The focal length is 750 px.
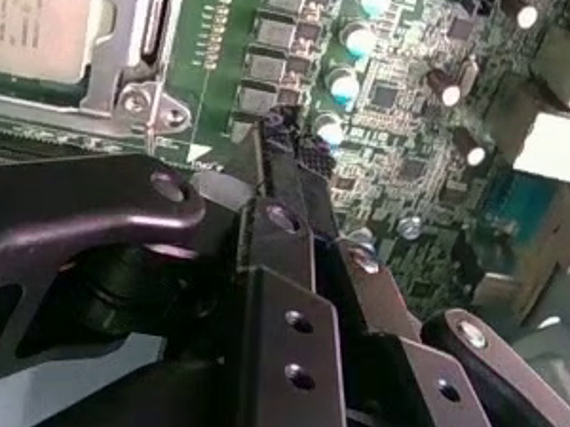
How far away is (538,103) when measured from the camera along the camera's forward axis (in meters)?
0.20

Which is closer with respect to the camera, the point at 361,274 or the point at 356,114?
the point at 361,274

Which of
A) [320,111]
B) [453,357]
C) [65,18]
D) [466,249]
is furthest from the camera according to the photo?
[466,249]

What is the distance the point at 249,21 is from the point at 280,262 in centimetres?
11.8

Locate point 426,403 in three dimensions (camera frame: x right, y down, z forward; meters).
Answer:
(0.017, 0.023, 0.091)

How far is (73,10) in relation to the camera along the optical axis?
0.642ft

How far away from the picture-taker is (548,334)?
0.21 metres

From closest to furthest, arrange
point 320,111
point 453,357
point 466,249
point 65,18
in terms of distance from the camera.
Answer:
point 453,357 < point 65,18 < point 320,111 < point 466,249

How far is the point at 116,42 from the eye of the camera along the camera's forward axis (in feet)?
0.66

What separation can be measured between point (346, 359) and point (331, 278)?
18 mm

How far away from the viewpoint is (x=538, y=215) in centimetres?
23.7

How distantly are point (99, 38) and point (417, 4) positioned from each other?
0.09m

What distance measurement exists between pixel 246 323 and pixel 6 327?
0.03m

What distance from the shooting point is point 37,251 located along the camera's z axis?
8.9 cm

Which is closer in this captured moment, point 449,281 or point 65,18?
point 65,18

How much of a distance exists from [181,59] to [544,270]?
0.12m

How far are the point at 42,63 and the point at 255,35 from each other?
0.194 ft

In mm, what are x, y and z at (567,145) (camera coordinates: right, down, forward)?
(74, -18, 205)

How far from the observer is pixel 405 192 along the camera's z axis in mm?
243

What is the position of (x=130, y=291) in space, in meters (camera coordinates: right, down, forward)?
(-0.022, 0.011, 0.106)

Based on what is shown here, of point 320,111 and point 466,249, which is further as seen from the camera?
point 466,249

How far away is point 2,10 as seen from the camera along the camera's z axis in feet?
0.64

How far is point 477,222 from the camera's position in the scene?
9.87 inches
